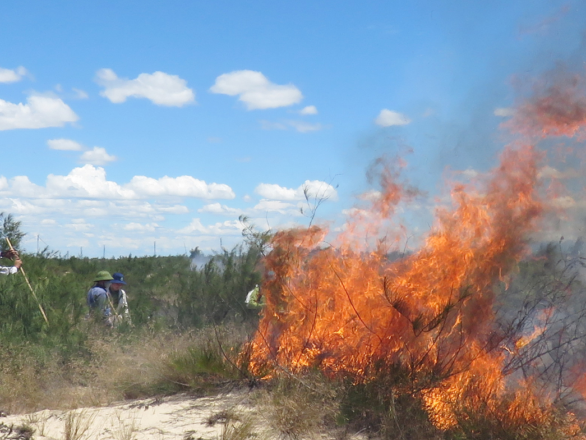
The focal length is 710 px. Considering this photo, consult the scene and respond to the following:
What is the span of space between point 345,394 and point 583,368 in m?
2.29

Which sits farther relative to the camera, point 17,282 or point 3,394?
point 17,282

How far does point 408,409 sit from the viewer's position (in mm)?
5902

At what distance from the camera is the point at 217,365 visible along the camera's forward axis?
6.67m

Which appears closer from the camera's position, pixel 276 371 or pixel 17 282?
pixel 276 371

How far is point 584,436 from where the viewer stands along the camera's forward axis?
5977 millimetres

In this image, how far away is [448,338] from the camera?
20.4ft

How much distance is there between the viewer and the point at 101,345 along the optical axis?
8213 mm

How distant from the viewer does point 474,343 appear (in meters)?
6.23

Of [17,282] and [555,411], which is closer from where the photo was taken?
[555,411]

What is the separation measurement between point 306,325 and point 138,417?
171cm

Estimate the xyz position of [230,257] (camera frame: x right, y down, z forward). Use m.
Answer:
(-1.12, 0.67, 12.65)

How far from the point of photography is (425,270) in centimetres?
640

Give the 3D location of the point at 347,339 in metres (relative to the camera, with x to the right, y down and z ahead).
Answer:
(0.49, 1.07, 6.39)

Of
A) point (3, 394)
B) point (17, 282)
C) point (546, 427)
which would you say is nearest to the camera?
point (546, 427)

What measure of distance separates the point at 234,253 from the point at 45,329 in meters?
4.85

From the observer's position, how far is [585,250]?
8992 mm

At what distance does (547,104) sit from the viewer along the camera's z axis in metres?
7.39

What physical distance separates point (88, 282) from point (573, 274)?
846cm

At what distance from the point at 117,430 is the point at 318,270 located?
2.28m

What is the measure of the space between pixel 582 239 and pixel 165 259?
19.9m

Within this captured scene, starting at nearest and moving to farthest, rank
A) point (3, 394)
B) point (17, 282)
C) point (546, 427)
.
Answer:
1. point (546, 427)
2. point (3, 394)
3. point (17, 282)

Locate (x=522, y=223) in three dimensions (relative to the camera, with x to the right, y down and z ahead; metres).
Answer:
(2.08, 0.03, 6.58)
